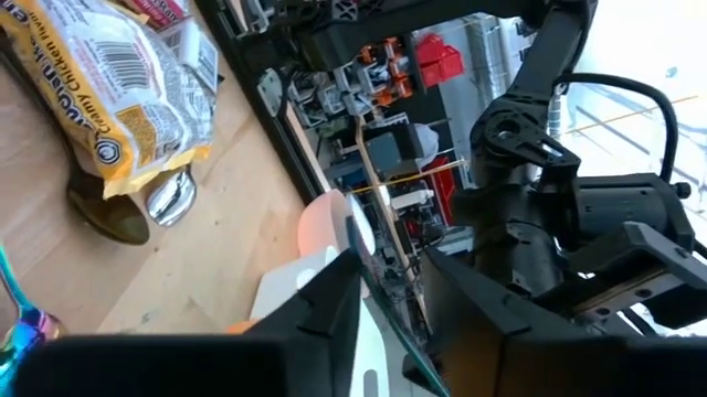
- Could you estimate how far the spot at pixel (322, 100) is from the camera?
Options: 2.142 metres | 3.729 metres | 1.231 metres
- 2.142 metres
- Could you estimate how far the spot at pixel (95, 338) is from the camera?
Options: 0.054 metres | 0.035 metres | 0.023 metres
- 0.035 metres
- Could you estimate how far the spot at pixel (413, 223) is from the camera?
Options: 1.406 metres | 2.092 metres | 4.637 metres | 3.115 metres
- 3.115 metres
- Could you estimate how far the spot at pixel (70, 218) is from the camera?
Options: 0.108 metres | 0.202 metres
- 0.202 metres
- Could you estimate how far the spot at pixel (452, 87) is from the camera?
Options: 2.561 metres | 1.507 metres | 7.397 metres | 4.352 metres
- 4.352 metres
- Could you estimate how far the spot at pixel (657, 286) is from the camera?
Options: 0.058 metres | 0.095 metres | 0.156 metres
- 0.156 metres
